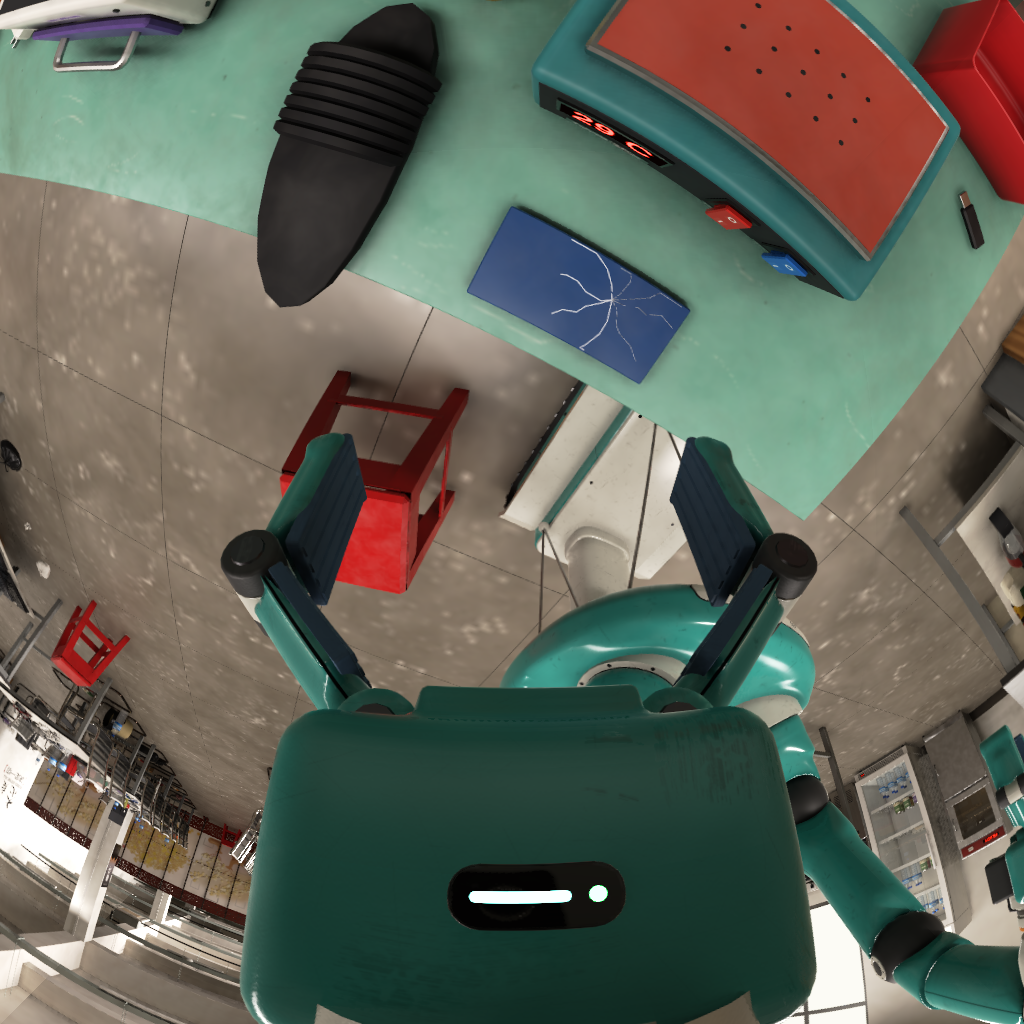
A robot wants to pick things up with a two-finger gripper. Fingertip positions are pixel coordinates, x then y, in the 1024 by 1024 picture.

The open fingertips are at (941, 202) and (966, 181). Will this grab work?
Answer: No

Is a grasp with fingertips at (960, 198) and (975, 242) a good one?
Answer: No

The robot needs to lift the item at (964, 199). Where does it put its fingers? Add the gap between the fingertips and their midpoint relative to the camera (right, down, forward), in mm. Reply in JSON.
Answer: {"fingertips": [[956, 233], [979, 208]], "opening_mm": 46, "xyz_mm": [409, -261, 206]}

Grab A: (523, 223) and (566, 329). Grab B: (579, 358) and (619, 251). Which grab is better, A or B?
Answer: B

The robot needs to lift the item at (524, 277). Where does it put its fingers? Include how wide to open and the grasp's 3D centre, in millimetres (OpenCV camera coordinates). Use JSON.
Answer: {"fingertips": [[550, 344], [611, 244]], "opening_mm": 90, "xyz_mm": [50, -158, 311]}

